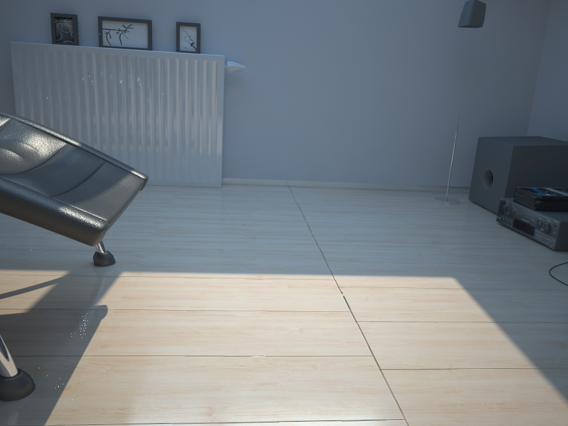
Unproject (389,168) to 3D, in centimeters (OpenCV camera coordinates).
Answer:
(71, -30, 330)

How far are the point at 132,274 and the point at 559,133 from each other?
2.65 meters

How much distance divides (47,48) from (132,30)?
48cm

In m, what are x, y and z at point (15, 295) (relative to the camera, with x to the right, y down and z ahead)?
(-0.82, 0.25, 1.50)

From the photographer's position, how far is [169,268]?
1.78 meters

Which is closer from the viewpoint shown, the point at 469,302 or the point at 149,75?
the point at 469,302

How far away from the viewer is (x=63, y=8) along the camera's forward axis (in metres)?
2.86

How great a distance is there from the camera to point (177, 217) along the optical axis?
7.89 feet

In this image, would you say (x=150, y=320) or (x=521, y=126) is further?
(x=521, y=126)

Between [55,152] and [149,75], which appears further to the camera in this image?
[149,75]

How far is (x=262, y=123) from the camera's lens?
314cm

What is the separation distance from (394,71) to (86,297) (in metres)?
2.39

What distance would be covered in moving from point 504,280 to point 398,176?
1558 millimetres

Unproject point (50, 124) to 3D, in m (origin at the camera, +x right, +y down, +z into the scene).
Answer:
(-1.38, -0.52, 2.90)

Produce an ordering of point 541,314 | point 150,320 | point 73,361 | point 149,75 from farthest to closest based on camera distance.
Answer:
point 149,75 → point 541,314 → point 150,320 → point 73,361

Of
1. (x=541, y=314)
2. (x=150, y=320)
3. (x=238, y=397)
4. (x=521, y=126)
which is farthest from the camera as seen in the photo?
(x=521, y=126)

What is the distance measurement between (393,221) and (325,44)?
123cm

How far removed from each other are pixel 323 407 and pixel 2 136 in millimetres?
1137

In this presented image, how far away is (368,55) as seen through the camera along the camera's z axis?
3.09m

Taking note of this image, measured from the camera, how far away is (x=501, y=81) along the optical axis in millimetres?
3222

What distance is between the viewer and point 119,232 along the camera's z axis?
2.13m

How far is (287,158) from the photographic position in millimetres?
3219

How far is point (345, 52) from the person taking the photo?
121 inches
